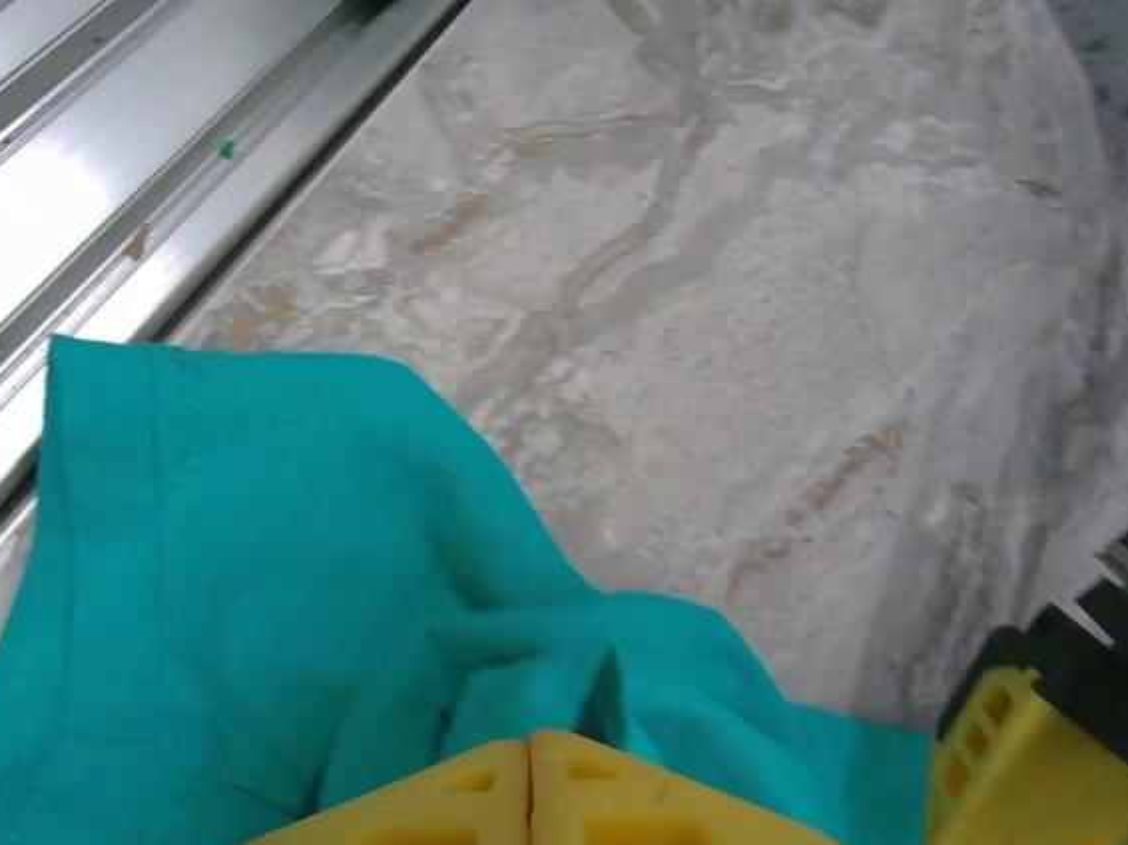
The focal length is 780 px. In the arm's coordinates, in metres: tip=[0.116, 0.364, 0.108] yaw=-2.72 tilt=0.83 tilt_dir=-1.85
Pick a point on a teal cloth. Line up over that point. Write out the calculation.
Teal cloth: pixel (295, 592)
Where the gripper would land: (295, 704)
Error right in the picture ≈ -0.001 m
Error up in the picture ≈ 0.023 m
Picture right, in the arm's axes = (cos(yaw), sin(yaw)) = (cos(-2.72), sin(-2.72)) = (-0.912, -0.409)
Picture up, in the arm's axes = (-sin(yaw), cos(yaw)) = (0.409, -0.912)
Move = error right · picture right + error up · picture up = -0.001 · (-0.912, -0.409) + 0.023 · (0.409, -0.912) = (0.010, -0.021) m
New position = tip + move = (0.116, 0.364) + (0.010, -0.021) = (0.126, 0.343) m
Distance to move = √(0.010² + (-0.021)²) = 0.023 m
Lined up before moving (within 0.02 m)? 0.023 ≥ 0.02, so no
